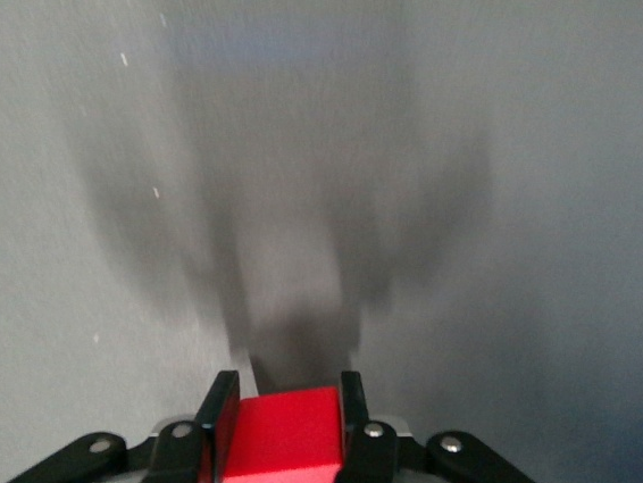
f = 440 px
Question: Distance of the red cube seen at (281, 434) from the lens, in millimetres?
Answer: 127 mm

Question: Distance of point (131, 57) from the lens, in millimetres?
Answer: 137 mm

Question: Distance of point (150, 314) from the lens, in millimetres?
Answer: 159 mm

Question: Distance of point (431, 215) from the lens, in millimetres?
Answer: 165 mm

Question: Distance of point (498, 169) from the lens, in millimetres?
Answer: 164 mm

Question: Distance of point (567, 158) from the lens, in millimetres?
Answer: 167 mm

